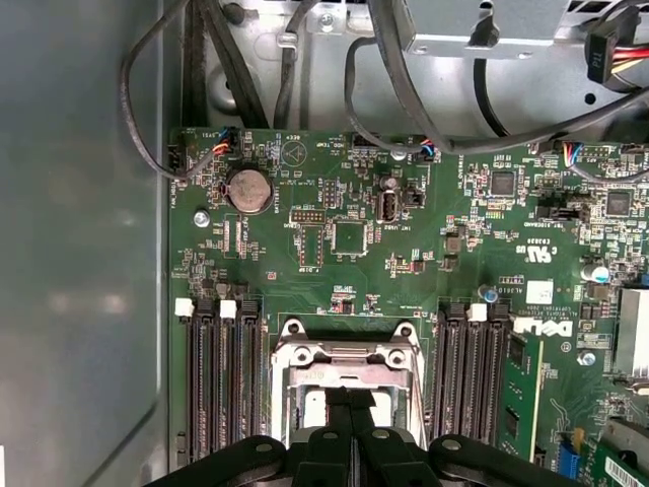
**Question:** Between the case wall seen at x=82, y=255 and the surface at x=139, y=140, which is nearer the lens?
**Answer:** The case wall seen at x=82, y=255.

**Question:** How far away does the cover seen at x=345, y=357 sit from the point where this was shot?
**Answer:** Roughly 7.8 inches.

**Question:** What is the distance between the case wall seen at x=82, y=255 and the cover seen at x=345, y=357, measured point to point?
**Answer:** Roughly 4.9 inches.

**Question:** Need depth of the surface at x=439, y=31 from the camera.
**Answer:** Roughly 4.4 inches.

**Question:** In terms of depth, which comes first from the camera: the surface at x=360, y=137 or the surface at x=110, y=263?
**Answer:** The surface at x=110, y=263.

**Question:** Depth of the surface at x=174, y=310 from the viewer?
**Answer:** Roughly 7.8 inches.

